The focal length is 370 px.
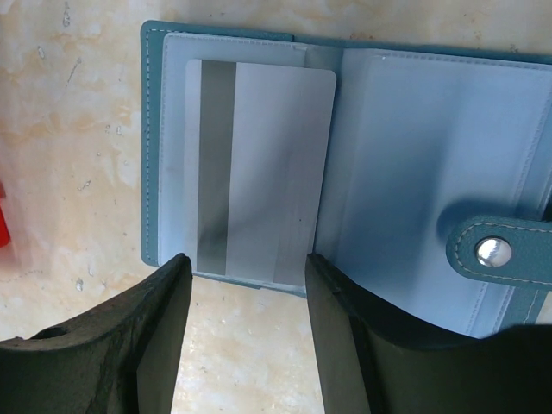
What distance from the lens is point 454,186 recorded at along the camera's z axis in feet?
0.41

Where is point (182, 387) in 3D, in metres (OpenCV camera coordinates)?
(-0.054, 0.104, 0.210)

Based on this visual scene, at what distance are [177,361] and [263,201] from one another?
0.06 meters

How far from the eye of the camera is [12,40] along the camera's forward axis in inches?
7.29

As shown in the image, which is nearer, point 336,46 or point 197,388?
point 336,46

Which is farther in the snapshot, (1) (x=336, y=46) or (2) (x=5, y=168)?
(2) (x=5, y=168)

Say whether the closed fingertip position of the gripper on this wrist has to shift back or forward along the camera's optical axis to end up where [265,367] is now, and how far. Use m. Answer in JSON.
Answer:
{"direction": "forward", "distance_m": 0.036}

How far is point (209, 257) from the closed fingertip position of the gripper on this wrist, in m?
0.02

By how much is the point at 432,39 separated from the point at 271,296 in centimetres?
12.0

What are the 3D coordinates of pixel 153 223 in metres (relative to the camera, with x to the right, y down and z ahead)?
(-0.053, 0.007, 0.157)

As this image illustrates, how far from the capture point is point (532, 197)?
119mm

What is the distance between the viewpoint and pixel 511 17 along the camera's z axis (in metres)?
0.12

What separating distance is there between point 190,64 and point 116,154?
7.2 centimetres

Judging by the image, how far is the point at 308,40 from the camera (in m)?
0.14

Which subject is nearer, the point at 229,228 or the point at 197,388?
the point at 229,228

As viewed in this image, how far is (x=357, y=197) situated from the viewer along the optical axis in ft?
0.45

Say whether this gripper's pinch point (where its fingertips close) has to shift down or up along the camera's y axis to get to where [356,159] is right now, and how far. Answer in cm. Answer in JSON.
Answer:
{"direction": "up", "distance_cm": 3.8}

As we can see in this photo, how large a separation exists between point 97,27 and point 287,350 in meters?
0.17

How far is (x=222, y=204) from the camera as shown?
0.15 m

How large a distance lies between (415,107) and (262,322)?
0.379 ft

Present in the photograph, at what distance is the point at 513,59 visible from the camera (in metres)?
0.12

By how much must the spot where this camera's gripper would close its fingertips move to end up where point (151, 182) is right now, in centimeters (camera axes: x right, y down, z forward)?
(-4.2, -3.2, 0.5)

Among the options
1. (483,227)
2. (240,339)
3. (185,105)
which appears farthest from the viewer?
(240,339)

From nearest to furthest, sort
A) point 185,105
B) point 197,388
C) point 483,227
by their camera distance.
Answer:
point 483,227 → point 185,105 → point 197,388

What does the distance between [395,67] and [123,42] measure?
118 mm

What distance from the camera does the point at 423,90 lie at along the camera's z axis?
120 millimetres

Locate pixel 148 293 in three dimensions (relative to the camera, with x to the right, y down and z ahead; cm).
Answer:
(-3.4, 2.3, 9.9)
